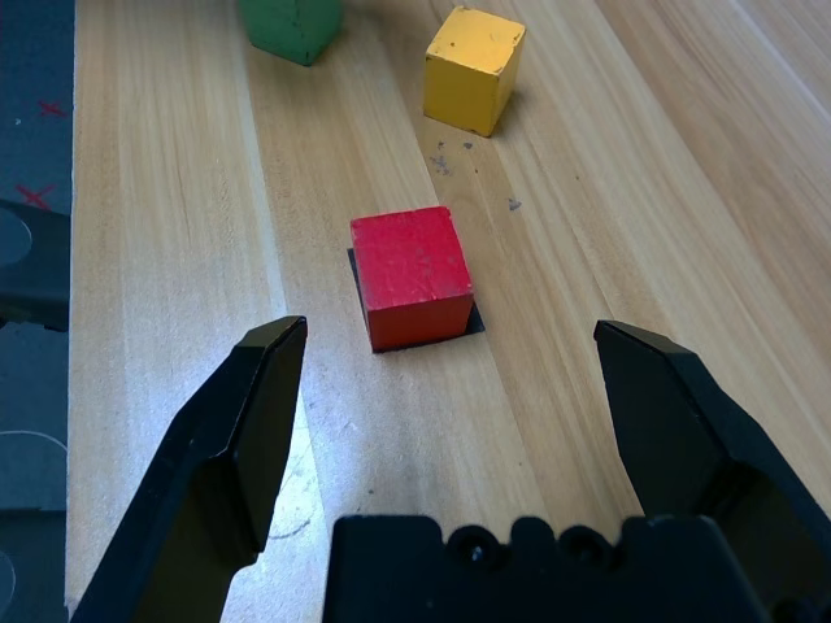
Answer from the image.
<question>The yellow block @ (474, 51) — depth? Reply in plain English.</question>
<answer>Close to 23.8 cm.</answer>
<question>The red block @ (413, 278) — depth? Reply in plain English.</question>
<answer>Close to 18.4 cm.</answer>
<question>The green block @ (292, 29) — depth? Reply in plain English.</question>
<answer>Close to 26.8 cm.</answer>
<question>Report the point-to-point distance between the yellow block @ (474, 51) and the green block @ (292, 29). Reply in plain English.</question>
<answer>About 10.0 cm.</answer>
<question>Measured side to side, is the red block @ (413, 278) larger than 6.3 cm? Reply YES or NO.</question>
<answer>NO</answer>
